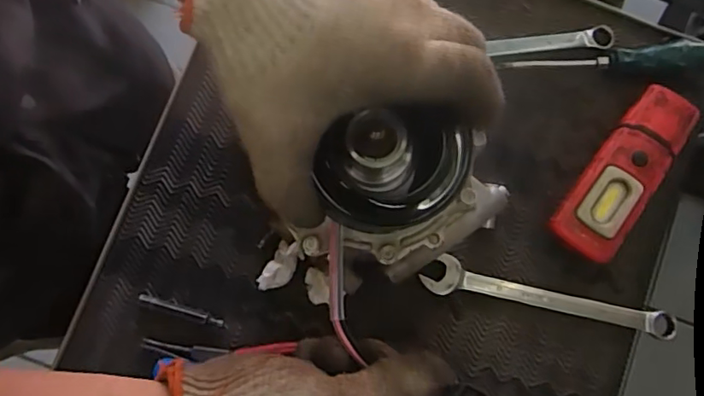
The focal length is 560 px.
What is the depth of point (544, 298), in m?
0.473
